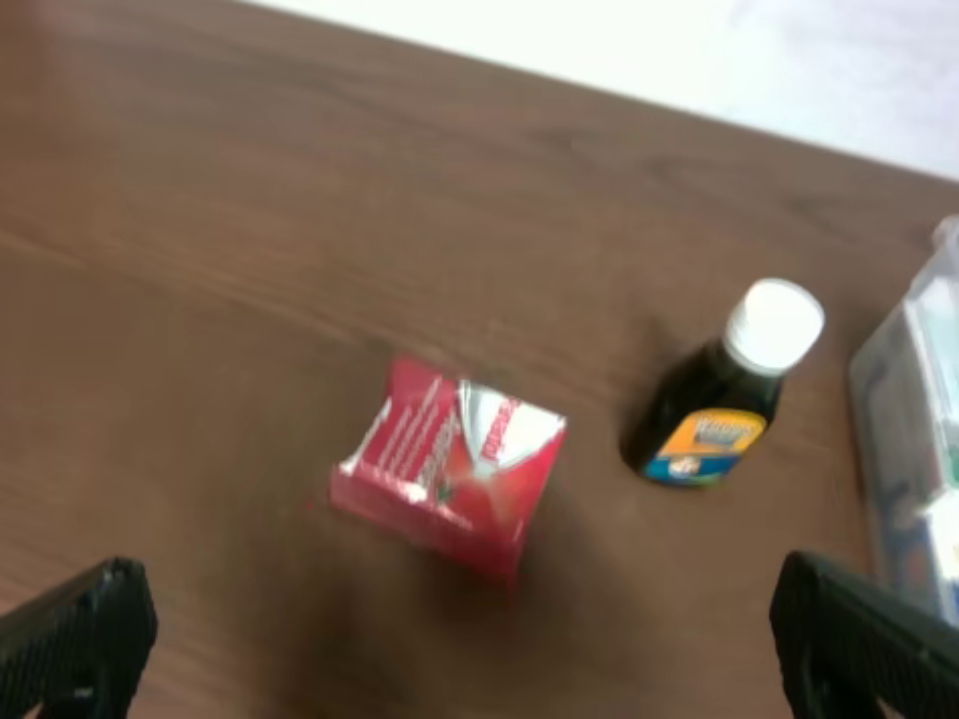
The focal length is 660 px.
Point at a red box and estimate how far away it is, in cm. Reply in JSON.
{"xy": [445, 475], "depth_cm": 27.0}
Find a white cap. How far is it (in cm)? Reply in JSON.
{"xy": [776, 322], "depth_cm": 24.0}
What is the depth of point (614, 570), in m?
0.288
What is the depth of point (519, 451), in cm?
28.1
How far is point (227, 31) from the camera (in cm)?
56.5
